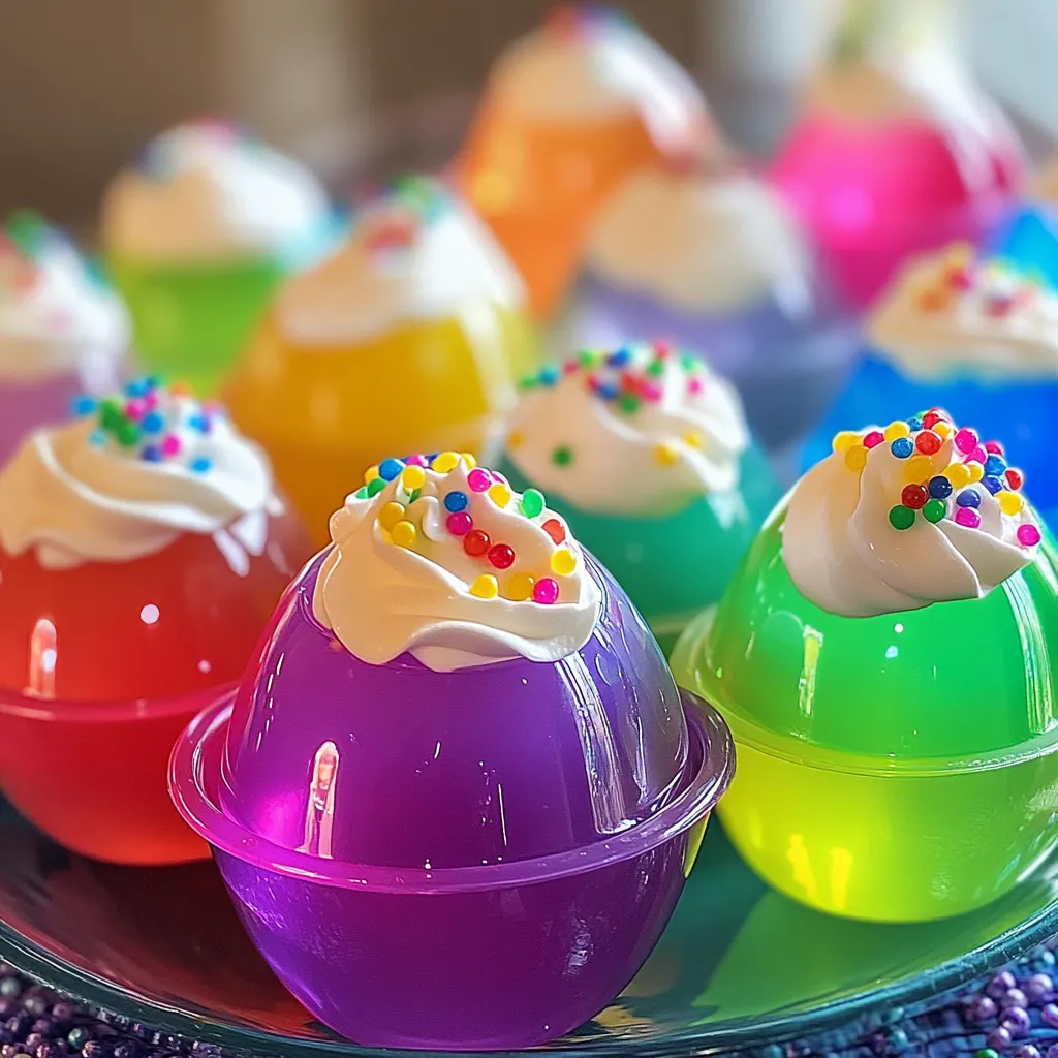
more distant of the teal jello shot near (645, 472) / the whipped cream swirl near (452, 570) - the teal jello shot
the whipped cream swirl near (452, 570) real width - 0.9 inches
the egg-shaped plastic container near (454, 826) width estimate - 1.8 inches
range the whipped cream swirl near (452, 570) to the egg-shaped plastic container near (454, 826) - 0.9 inches
